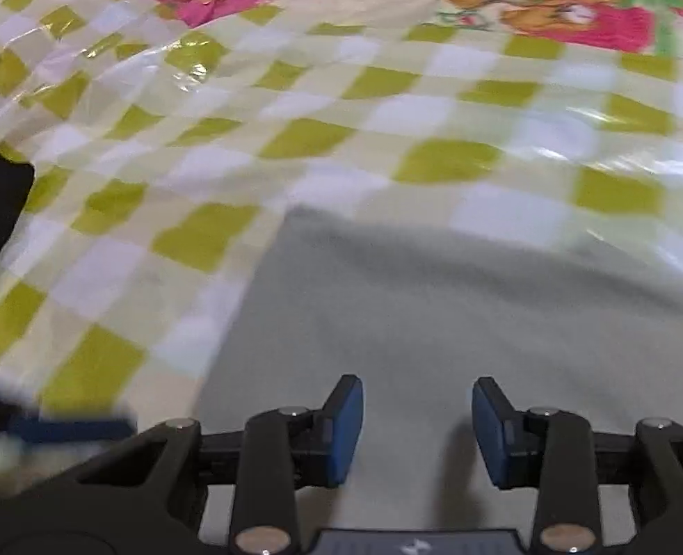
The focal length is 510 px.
[request] Which is the more distant of the surface at 549,447 and the pants seen at 491,313?
[reply] pants seen at 491,313
[request] Find the distance between the surface at 580,338 and the camera. Use m. Number only.
[reply] 0.179
[request] farther from camera: the surface at 211,373 or the surface at 372,35?
[reply] surface at 372,35
[request] Distance of the pants seen at 491,313 relative to the surface at 580,338 (m)? Number only.
[reply] 0.036
[request] Nearer to camera: the surface at 680,185, or the surface at 74,179?
[reply] surface at 680,185
[request] the depth at the surface at 400,396 (m)? Number only.
[reply] 0.180
[request] Report the point-to-point distance between the surface at 400,396 and the surface at 74,179. Use m. Number only.
[reply] 0.366
